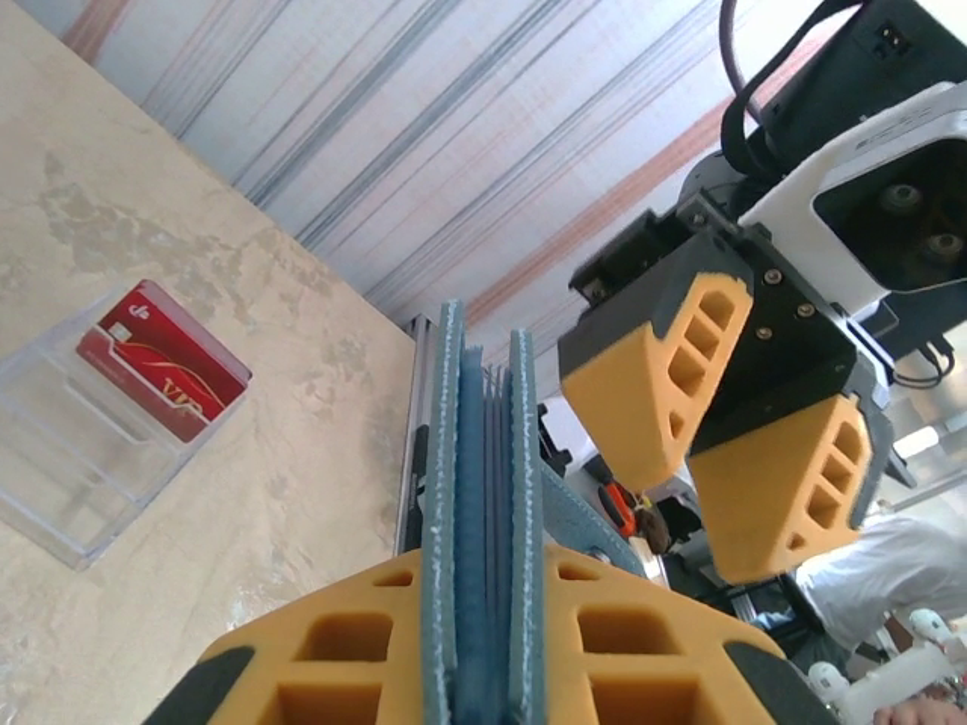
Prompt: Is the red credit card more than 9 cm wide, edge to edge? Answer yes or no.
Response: no

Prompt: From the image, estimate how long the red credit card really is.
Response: 8.7 cm

